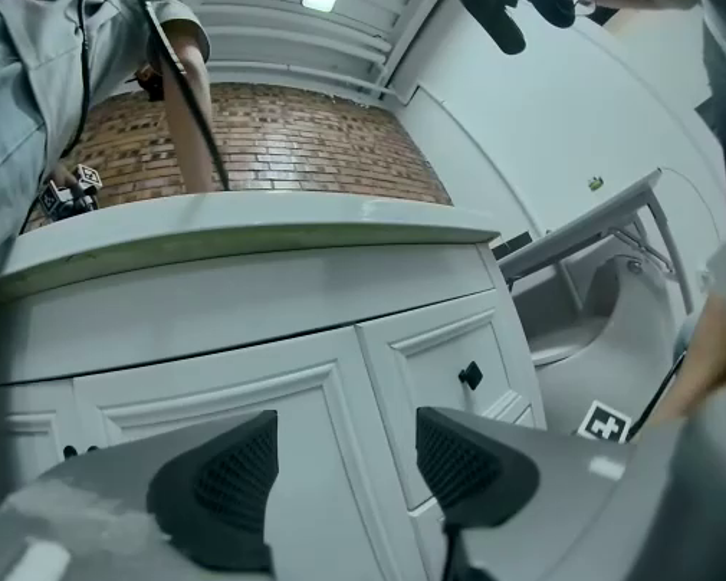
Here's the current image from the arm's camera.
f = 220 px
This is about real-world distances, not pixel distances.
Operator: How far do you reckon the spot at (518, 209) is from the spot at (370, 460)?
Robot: roughly 139cm
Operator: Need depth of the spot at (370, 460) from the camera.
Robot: It's about 18cm away.
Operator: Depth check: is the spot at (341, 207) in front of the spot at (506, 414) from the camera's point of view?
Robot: Yes
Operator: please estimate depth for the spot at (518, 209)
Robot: I'd estimate 107cm.
